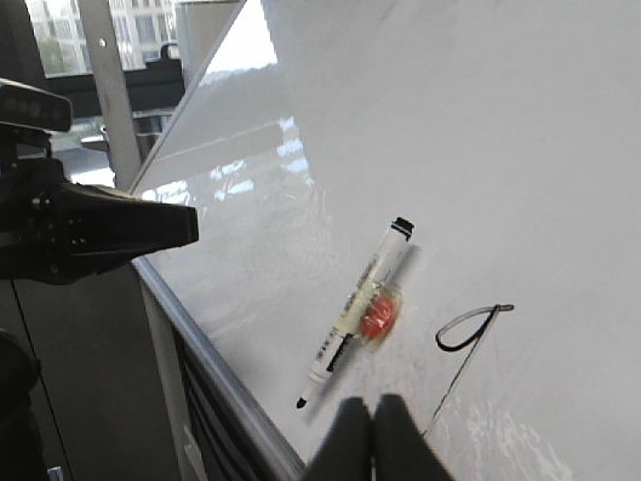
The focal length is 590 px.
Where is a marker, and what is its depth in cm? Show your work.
Pixel: (394, 245)
Edges: (303, 406), (408, 221)
Apparent size = √((408 − 303)² + (406 − 221)²) = 213 px
Real size ≈ 13.4 cm
Depth = focal length × real size / apparent size = 590 × 13.4 / 213 = 37.1 cm
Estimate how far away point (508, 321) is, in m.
0.310
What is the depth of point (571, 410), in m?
0.267
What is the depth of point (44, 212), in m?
0.324
